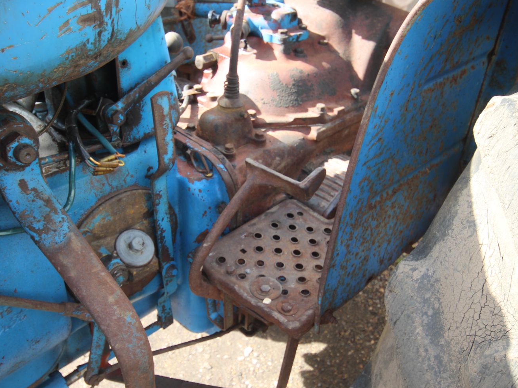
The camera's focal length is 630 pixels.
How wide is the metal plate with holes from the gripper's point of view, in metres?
0.203 meters or so.

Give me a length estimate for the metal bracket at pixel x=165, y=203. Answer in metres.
around 0.372 meters

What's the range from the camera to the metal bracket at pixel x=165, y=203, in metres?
I'd estimate 1.021 meters.

